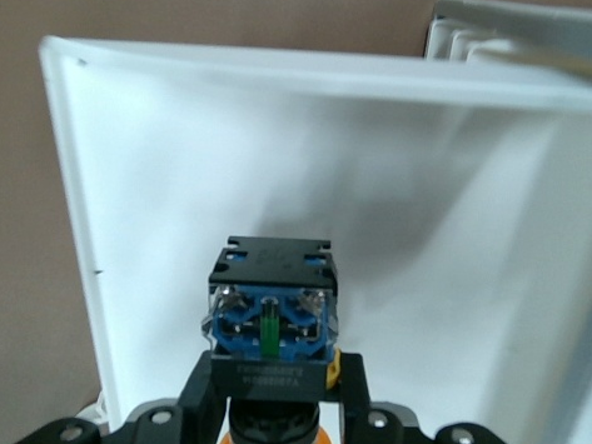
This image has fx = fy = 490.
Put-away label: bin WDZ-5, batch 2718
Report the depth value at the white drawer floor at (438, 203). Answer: about 0.192 meters
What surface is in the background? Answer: a plain brown surface
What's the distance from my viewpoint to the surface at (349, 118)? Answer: about 0.184 meters
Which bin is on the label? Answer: bin WDZ-5
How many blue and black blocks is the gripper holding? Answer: one
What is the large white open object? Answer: tray
